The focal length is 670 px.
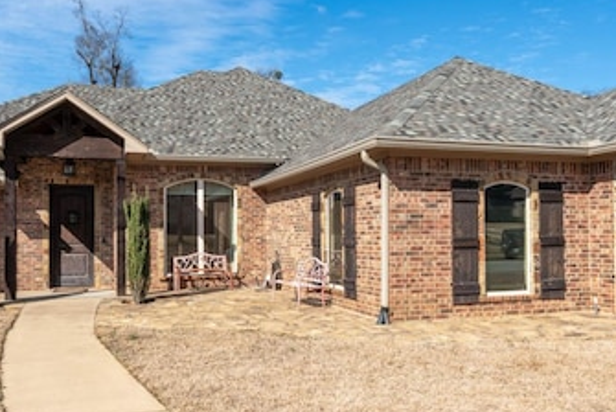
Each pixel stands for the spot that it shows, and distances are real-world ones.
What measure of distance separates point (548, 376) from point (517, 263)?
489cm

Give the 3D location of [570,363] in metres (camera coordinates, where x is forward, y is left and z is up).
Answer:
(7.55, -2.95, -1.77)

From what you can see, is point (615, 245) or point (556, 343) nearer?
point (556, 343)

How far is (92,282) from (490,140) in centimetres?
1022

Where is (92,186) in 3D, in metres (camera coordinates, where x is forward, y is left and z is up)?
(16.19, 5.25, 0.46)

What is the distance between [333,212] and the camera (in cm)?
1330

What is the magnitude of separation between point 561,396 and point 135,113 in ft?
48.6

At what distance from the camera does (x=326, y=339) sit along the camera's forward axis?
29.8 ft

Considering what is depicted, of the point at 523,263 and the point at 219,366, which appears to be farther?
the point at 523,263

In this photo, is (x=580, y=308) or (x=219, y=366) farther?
(x=580, y=308)

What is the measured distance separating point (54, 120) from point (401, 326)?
840 centimetres

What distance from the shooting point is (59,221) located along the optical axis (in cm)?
1601

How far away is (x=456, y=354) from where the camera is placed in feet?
26.4

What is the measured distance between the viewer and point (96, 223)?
1618 cm

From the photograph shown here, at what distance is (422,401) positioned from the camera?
588 centimetres

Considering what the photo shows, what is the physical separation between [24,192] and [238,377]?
35.7 feet

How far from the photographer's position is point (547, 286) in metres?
11.5

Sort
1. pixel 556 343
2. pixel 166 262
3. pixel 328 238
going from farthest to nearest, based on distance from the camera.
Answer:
pixel 166 262 > pixel 328 238 > pixel 556 343

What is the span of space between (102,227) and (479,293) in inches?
369

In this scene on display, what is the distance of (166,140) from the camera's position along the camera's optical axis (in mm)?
16558

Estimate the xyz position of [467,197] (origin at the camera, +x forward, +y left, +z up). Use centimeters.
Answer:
(1108, -262, 13)

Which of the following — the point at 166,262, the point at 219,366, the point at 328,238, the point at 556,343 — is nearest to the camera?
the point at 219,366

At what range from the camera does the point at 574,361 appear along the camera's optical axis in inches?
301
